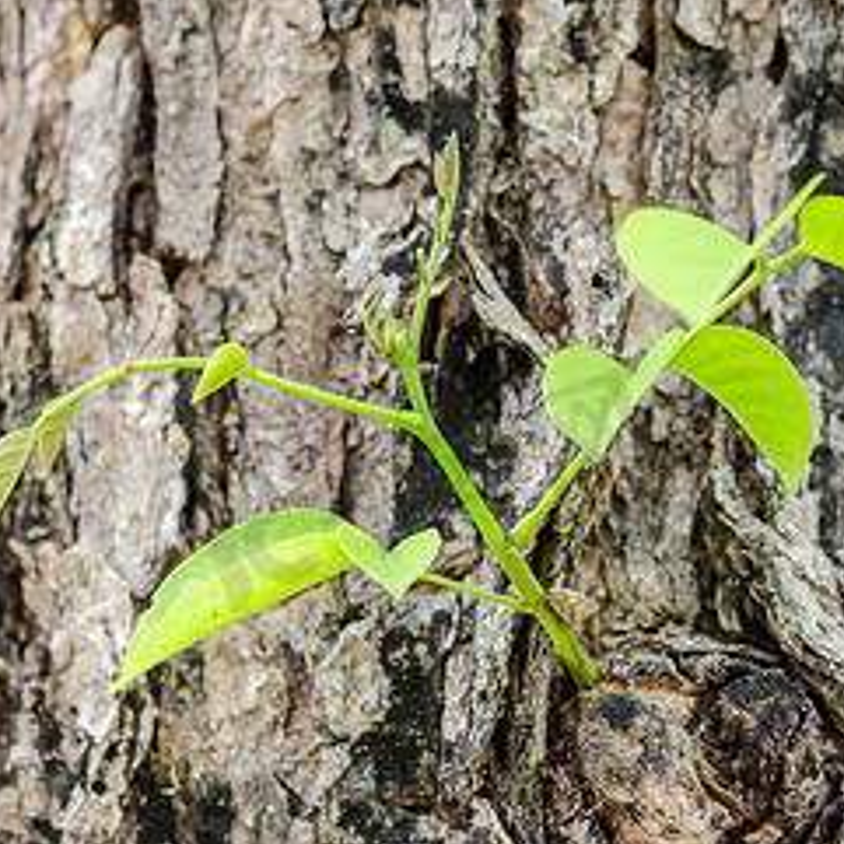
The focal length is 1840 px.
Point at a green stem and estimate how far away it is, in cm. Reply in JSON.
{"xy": [243, 376], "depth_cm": 28.2}
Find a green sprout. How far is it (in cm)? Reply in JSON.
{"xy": [590, 404], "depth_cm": 25.1}
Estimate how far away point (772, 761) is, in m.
0.308
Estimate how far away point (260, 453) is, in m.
0.333
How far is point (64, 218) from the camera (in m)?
0.346
